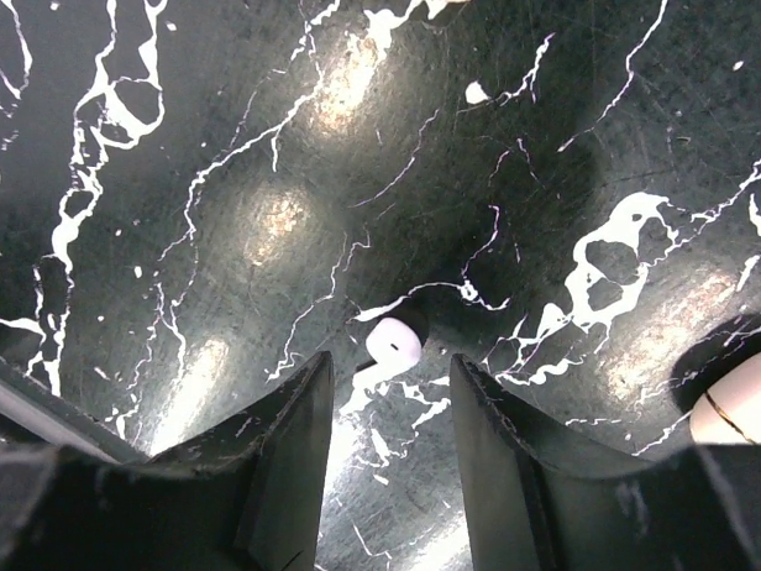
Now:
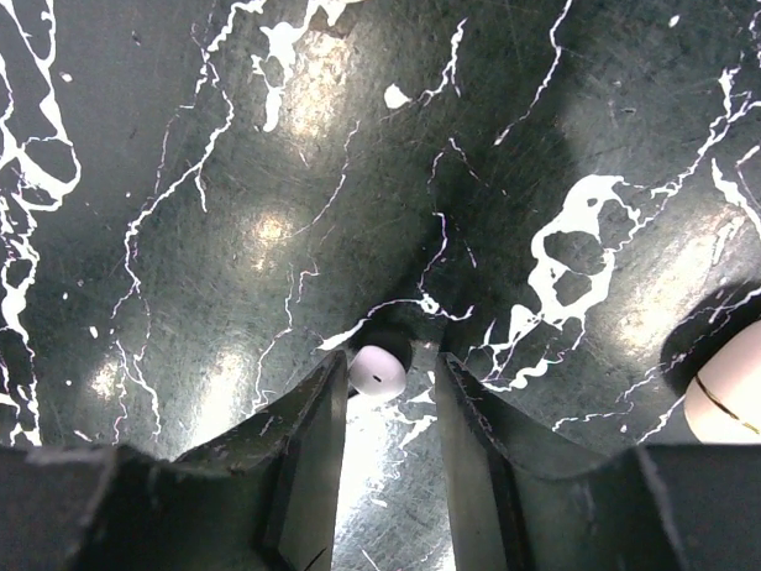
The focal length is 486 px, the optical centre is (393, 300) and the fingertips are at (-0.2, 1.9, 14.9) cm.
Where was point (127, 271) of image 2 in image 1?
[185, 217]
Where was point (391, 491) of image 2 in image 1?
[394, 469]
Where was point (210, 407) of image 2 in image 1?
[236, 362]
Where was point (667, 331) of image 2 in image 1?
[684, 348]
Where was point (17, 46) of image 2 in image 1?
out of view
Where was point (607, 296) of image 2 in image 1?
[634, 306]
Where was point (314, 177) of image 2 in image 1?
[385, 155]
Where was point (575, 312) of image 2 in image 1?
[602, 317]
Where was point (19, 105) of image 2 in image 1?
[119, 45]
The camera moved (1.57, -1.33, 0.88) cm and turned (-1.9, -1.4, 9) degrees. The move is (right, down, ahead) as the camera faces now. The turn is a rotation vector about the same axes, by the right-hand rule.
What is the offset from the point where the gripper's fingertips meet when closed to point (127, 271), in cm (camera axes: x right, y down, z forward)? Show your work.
In image 1: (185, 217)
Lens distortion: small
Without the rotation = (185, 217) rotated by (1.9, 1.4, -9) degrees = (186, 234)
Disparity in x = 186 - 127 = 59 px
Pixels from centre = 186 - 393 = -207 px
Depth = (focal length · move right - pixels from centre · move ahead) / disparity = (486 · 1.57 - (-207) · 0.88) / 59 = (763.02 - (-182.16)) / 59 = 945.18 / 59 = 16.0 cm
Right of the camera = (x - centre x) · depth / focal length = (127 - 393) · 16.0 / 486 = -8.8 cm
Down from the camera = (y - centre y) · depth / focal length = (271 - 300) · 16.0 / 486 = -1.0 cm
Offset = (right, down, depth) - fingertips = (-8.8, -1.0, 16.0) - (-0.2, 1.9, 14.9) = (-8.6, -2.9, 1.1) cm
Is that point where the fingertips would close? no
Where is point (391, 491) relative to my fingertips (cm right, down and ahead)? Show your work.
In image 1: (394, 469)
Lens distortion: small
Without the rotation = (394, 469) rotated by (1.9, 1.4, -9) degrees = (431, 448)
Disparity in y = 448 - 491 = -43 px
Pixels from centre = 448 - 300 = 148 px
Depth = (focal length · move down - pixels from centre · move ahead) / disparity = (486 · (-1.33) - 148 · 0.88) / (-43) = (-646.38 - 130.24) / (-43) = -776.62 / (-43) = 18.1 cm
Right of the camera = (x - centre x) · depth / focal length = (391 - 393) · 18.1 / 486 = -0.1 cm
Down from the camera = (y - centre y) · depth / focal length = (491 - 300) · 18.1 / 486 = 7.1 cm
Offset = (right, down, depth) - fingertips = (-0.1, 7.1, 18.1) - (-0.2, 1.9, 14.9) = (0.1, 5.2, 3.2) cm
Is that point where the fingertips would close? no
